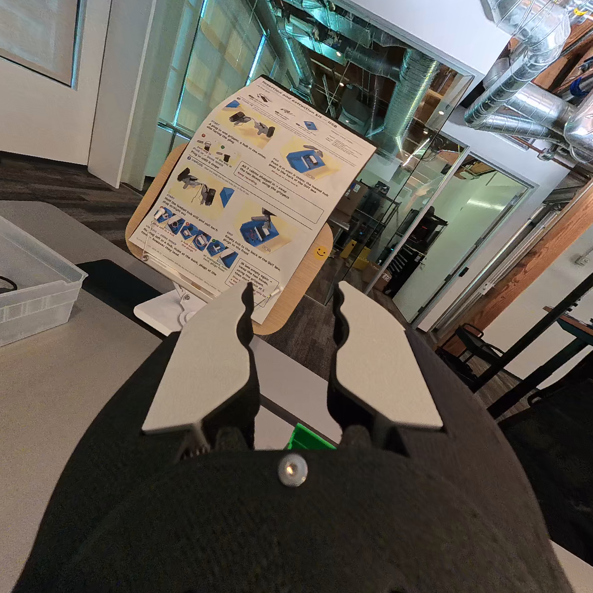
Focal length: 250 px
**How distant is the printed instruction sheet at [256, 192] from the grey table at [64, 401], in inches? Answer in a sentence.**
Going straight from the grey table at [64, 401] to the printed instruction sheet at [256, 192] covers 16.2 inches.

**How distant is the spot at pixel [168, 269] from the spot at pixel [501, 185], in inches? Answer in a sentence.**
Going straight from the spot at pixel [501, 185] to the spot at pixel [168, 269] covers 190.8 inches.

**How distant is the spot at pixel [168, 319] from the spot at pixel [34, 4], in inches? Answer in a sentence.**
Going straight from the spot at pixel [34, 4] to the spot at pixel [168, 319] covers 128.0 inches.

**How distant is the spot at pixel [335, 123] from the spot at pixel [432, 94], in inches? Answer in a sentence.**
Going straight from the spot at pixel [432, 94] to the spot at pixel [335, 123] covers 183.1 inches.

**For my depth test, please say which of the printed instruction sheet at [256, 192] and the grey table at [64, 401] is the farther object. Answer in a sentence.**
Between the printed instruction sheet at [256, 192] and the grey table at [64, 401], the greater distance from the camera belongs to the printed instruction sheet.

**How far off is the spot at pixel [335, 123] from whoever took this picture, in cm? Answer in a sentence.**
Along the camera's viewing axis, the spot at pixel [335, 123] is 50.8 centimeters out.

